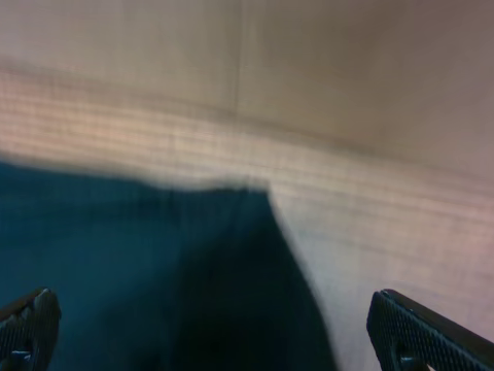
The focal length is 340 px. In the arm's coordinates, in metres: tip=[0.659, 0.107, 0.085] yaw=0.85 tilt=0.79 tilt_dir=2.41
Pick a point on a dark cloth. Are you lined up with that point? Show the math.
Dark cloth: pixel (165, 263)
Spot straight below the gripper: (212, 307)
Gap right in the picture ≈ -0.025 m
Gap up in the picture ≈ 0.023 m
Picture right, in the arm's axes = (cos(yaw), sin(yaw)) = (cos(0.85), sin(0.85)) = (0.660, 0.751)
Picture up, in the arm's axes = (-sin(yaw), cos(yaw)) = (-0.751, 0.660)
Move = gap right × picture right + gap up × picture up = -0.025 × (0.660, 0.751) + 0.023 × (-0.751, 0.660) = (-0.034, -0.004) m
New position = tip + move = (0.659, 0.107) + (-0.034, -0.004) = (0.625, 0.103) m
Length of the move = √((-0.034)² + (-0.004)²) = 0.034 m
Lined up (within 0.02 m)? 0.034 ≥ 0.02, so no
